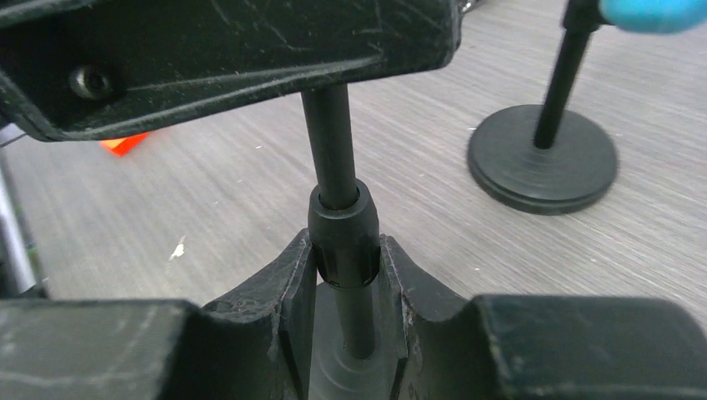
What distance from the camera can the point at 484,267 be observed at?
253mm

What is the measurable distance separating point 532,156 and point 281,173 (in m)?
0.22

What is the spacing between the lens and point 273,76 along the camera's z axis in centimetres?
6.8

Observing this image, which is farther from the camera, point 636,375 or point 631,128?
point 631,128

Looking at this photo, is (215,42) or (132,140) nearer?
(215,42)

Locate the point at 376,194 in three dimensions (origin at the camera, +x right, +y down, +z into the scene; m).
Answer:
(0.018, -0.006, 0.308)

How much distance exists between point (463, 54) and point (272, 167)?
0.835 feet

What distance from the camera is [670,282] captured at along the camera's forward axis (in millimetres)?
228

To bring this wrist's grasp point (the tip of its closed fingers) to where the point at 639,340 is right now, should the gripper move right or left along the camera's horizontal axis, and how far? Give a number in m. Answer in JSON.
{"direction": "right", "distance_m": 0.028}

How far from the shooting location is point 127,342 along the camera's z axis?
31 millimetres

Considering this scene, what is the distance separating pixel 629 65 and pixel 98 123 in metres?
0.45

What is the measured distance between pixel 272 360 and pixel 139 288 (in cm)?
27.8

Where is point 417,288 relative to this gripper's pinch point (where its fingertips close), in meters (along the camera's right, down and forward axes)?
(0.018, 0.004, -0.062)

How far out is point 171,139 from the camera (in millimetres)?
398

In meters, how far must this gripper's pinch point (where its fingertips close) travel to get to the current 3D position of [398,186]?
0.17

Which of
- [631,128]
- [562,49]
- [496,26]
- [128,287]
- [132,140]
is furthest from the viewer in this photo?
[496,26]

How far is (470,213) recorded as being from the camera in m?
0.28

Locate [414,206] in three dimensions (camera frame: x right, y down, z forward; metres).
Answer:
(0.048, 0.004, 0.295)

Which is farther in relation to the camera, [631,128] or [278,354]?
[631,128]

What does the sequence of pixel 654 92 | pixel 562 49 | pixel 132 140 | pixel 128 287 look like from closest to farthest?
pixel 562 49 < pixel 128 287 < pixel 654 92 < pixel 132 140

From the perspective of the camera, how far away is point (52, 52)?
0.225ft

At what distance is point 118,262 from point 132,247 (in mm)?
16

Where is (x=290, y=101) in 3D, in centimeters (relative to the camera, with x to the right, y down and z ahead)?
(-7.4, -11.3, 40.8)

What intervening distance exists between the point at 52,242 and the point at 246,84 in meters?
0.37

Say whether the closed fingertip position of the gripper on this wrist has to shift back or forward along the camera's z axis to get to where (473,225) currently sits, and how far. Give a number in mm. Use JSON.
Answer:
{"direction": "forward", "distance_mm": 126}

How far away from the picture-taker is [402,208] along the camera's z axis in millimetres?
295

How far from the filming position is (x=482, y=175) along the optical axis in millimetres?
288
